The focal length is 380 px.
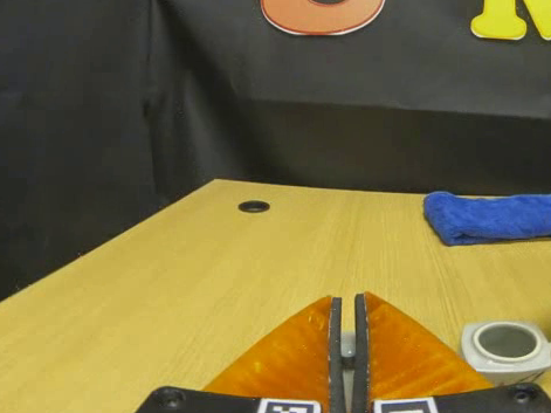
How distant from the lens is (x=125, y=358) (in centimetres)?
24.6

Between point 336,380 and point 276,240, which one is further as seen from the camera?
point 276,240

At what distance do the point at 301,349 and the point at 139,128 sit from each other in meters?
0.789

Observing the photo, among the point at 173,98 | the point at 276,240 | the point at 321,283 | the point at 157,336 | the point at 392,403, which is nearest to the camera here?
the point at 392,403

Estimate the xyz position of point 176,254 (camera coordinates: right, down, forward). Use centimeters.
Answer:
(-11.7, 6.6, 42.4)

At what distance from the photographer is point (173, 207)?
587mm

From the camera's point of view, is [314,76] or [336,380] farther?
[314,76]

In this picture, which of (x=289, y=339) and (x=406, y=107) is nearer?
(x=289, y=339)

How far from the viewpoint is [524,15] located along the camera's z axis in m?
0.488

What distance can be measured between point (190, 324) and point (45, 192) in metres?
0.538

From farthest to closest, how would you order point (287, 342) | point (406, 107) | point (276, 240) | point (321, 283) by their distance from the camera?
point (406, 107) > point (276, 240) > point (321, 283) > point (287, 342)

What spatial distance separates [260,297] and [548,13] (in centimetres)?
72.3

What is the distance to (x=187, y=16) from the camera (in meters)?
0.718

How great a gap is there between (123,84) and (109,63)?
0.063 metres

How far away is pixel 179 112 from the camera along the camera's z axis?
2.622 ft

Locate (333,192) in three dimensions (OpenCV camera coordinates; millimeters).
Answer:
(107, -29, 683)

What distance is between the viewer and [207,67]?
74.2 centimetres

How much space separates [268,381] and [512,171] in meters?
0.672

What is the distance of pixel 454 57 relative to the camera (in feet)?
1.858

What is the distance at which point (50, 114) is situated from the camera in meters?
0.619

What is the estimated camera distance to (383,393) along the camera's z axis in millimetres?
87

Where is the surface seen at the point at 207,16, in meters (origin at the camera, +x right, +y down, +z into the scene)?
(-0.166, -0.453, 0.707)

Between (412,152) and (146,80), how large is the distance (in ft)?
1.997
